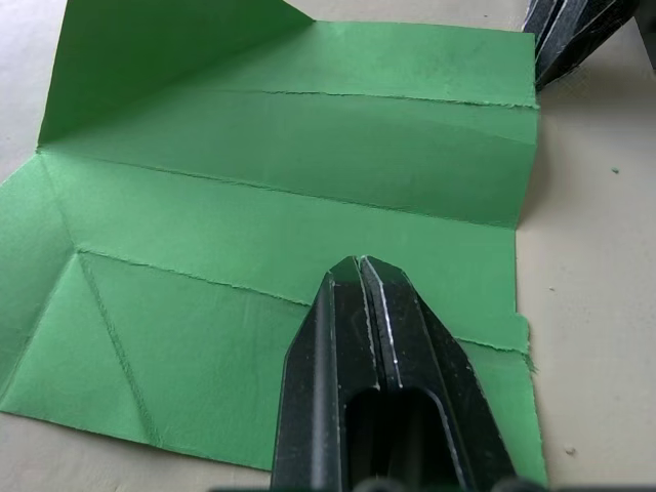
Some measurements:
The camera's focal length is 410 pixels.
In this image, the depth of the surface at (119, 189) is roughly 4.7 inches.
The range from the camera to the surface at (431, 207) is 4.4 inches.
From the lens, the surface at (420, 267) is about 4.0 inches away.
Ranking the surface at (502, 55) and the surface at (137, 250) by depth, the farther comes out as the surface at (502, 55).
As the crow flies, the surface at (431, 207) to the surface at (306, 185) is 1.4 inches.
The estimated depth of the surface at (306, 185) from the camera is 4.6 inches.
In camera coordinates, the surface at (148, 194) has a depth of 4.6 inches.
